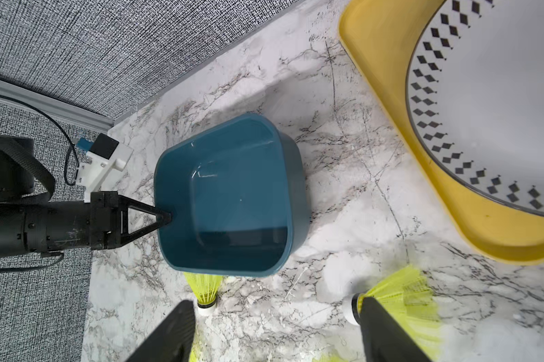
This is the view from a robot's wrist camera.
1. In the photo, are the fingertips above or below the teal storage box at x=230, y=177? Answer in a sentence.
The fingertips appear below the teal storage box at x=230, y=177 in the photo.
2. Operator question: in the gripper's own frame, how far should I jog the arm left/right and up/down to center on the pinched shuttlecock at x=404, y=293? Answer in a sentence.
The alignment correction needed for the pinched shuttlecock at x=404, y=293 in the gripper's own frame is 12.3 cm right and 9.9 cm down.
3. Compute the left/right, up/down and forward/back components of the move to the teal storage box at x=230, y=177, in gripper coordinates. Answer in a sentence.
In the end effector's frame, the offset from the fingertips to the teal storage box at x=230, y=177 is 7.2 cm left, 6.2 cm down and 25.7 cm forward.
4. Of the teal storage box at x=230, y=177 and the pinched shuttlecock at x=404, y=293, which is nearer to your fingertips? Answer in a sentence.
Relative to the fingertips, the closer of the teal storage box at x=230, y=177 and the pinched shuttlecock at x=404, y=293 is the pinched shuttlecock.
